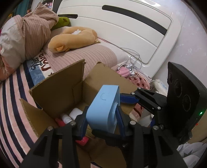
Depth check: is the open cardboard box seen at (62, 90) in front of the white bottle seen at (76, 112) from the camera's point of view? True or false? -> true
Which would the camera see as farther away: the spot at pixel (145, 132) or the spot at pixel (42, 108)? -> spot at pixel (42, 108)
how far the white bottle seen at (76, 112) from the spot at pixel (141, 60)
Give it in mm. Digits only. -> 502
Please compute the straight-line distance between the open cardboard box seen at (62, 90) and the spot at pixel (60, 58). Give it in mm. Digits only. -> 251
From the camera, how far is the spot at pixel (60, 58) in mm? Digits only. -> 324
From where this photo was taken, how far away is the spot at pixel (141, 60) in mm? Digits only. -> 480
